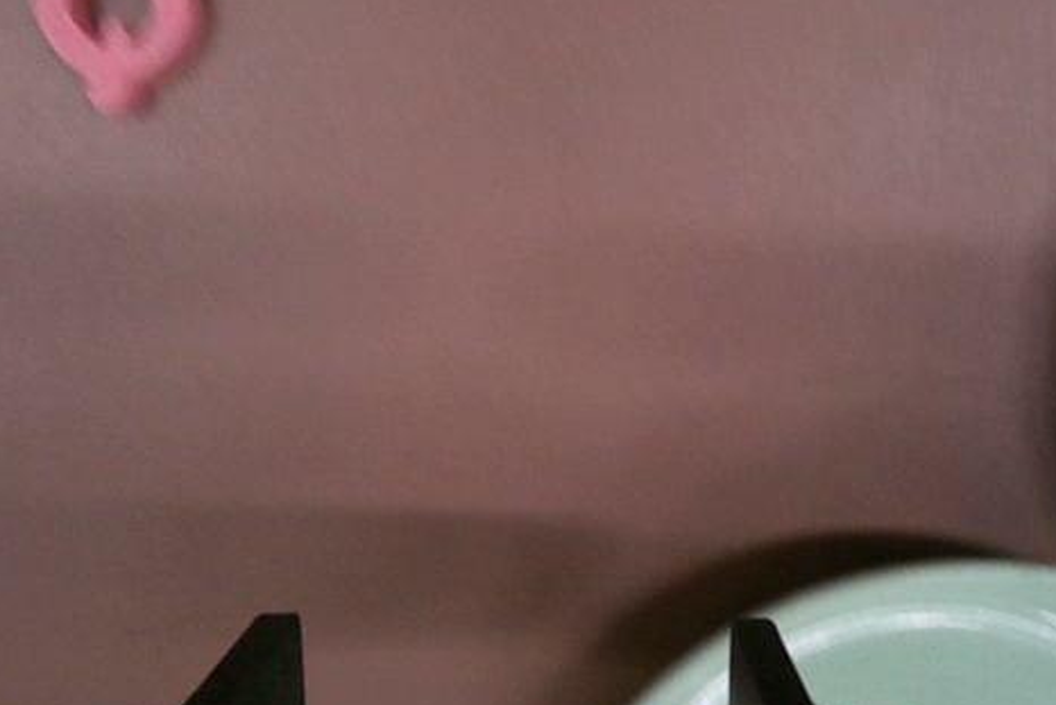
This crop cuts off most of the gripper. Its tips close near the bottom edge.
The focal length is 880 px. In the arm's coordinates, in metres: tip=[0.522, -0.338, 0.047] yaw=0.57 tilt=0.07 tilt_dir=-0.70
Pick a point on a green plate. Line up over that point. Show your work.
Green plate: at (993, 665)
Going straight down, the gripper lands at: (523, 564)
Gap right in the image ≈ 0.118 m
Gap up in the image ≈ -0.028 m
Image right, in the arm's axes = (cos(yaw), sin(yaw)) = (cos(0.57), sin(0.57)) = (0.842, 0.540)
Image up, in the arm's axes = (-sin(yaw), cos(yaw)) = (-0.540, 0.842)
Move = gap right · image right + gap up · image up = 0.118 · (0.842, 0.540) + (-0.028) · (-0.540, 0.842) = (0.114, 0.040) m
Target = tip + move = (0.522, -0.338) + (0.114, 0.040) = (0.636, -0.298) m
Length of the move = √(0.114² + 0.040²) = 0.121 m
Lined up already (within 0.02 m)? 0.121 ≥ 0.02, so no
